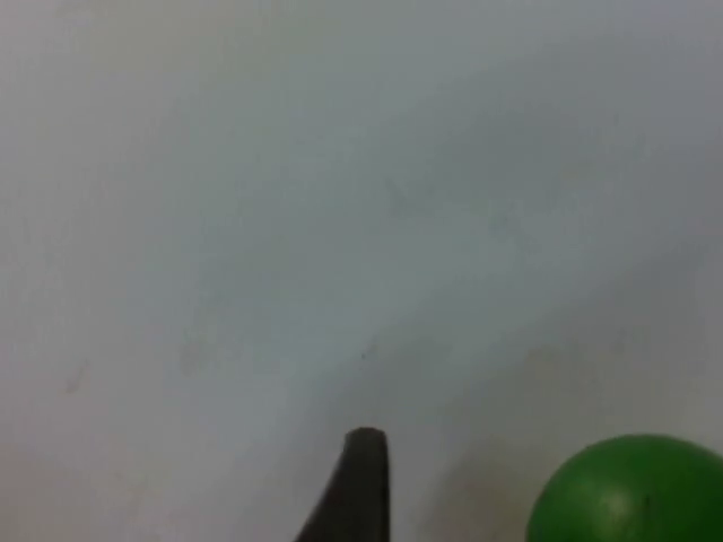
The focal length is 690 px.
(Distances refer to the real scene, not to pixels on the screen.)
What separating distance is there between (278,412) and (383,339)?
0.029 metres

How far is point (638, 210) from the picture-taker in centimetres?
16.6

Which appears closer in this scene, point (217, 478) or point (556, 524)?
point (556, 524)

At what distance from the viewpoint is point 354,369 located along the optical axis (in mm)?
155

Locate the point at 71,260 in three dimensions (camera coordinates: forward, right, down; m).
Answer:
(0.163, -0.068, -0.007)

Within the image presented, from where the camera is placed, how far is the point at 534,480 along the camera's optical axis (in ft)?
0.485

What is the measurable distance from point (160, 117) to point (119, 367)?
0.208 feet

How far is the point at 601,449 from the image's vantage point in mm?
119

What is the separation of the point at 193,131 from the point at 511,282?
86 mm

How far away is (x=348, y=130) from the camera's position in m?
0.172

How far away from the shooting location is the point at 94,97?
17.5cm

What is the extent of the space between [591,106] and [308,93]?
0.233ft

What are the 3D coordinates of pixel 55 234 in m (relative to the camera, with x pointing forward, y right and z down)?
(0.164, -0.072, -0.013)

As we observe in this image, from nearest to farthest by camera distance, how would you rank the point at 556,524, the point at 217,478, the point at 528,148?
the point at 556,524
the point at 217,478
the point at 528,148

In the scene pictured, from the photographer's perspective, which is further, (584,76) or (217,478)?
(584,76)

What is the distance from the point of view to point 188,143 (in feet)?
0.562

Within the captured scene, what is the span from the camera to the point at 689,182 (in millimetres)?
168

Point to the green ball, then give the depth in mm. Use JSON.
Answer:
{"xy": [627, 496], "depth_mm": 109}
